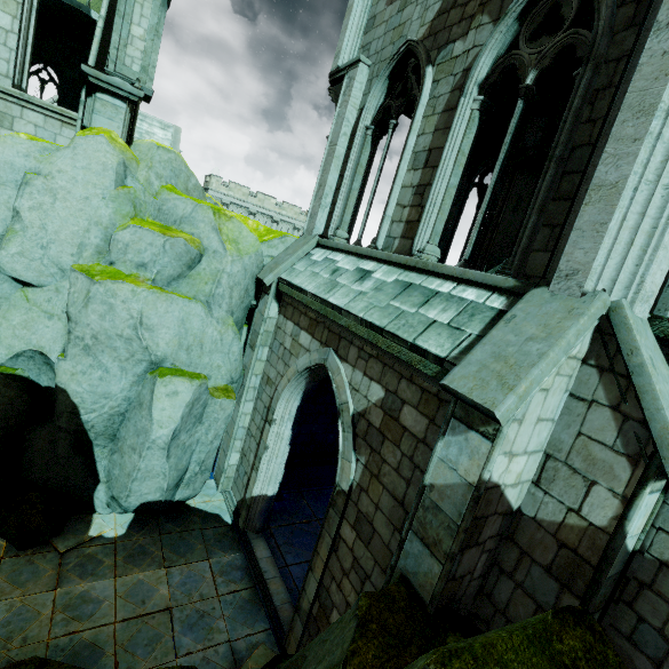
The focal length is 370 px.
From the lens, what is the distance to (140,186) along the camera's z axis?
335 inches

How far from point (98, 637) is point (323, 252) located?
851 cm

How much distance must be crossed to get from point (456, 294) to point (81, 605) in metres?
8.49

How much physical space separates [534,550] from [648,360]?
2483 mm

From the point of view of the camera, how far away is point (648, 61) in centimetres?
366

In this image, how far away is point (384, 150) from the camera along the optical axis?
8005 millimetres

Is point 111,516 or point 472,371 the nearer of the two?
point 472,371

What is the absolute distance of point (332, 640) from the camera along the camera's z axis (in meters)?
3.82

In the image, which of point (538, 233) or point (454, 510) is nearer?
point (454, 510)

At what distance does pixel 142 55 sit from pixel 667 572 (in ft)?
42.3

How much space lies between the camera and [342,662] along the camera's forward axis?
3.34 meters

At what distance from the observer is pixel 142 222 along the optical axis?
8.23 m

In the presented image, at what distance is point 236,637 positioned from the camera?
22.8ft

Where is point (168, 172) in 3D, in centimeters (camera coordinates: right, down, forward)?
(-406, -400, 900)

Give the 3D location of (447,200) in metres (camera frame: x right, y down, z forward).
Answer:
(1.97, -2.32, 6.27)

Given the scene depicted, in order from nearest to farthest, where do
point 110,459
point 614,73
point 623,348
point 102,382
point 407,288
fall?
point 623,348 → point 614,73 → point 407,288 → point 102,382 → point 110,459

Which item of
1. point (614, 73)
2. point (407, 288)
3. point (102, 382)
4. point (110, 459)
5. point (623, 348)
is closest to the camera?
point (623, 348)

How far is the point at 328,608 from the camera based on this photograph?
6.17 m

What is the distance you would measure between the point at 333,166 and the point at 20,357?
8334 mm

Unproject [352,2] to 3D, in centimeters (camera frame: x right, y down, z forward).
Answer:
(48, -850, 923)

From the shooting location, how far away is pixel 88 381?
768 cm

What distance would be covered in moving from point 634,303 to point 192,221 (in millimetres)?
8359

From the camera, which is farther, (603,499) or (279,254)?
(279,254)
